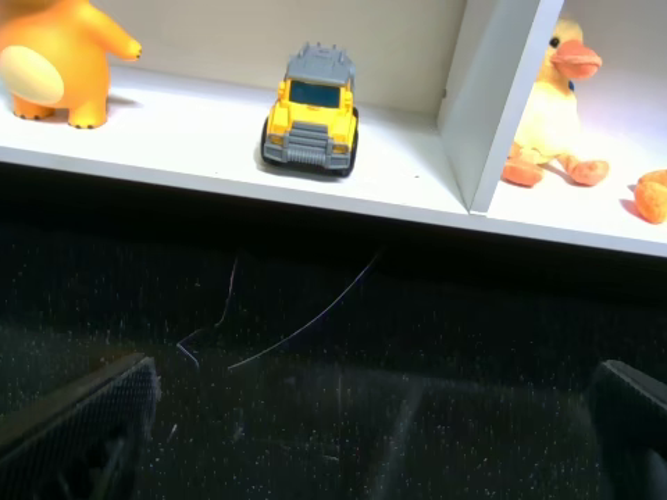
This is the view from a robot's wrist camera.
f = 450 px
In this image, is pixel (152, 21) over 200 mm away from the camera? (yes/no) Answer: Yes
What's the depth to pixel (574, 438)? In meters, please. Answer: 0.273 m
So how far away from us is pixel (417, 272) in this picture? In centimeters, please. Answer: 39.3 cm
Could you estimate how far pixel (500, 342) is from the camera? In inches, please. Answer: 13.3 in
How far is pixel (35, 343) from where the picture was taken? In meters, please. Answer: 0.278 m
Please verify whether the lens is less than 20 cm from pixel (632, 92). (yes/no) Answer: No
